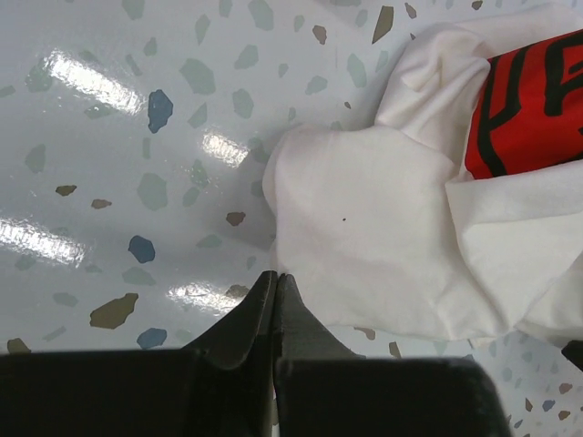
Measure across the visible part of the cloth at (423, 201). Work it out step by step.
Actual size ≈ 19.4 cm
Endpoints: (423, 33), (423, 337)
Apparent size = 337 - 33 = 304 px
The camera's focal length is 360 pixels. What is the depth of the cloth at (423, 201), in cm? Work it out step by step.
Distance = focal length * actual size / apparent size = 360 * 19.4 / 304 = 23.0 cm
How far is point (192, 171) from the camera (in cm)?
19.3
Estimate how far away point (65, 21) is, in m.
0.163
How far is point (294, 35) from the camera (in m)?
0.203
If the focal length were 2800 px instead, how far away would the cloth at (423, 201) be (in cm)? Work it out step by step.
Distance = focal length * actual size / apparent size = 2800 * 19.4 / 304 = 178.7 cm
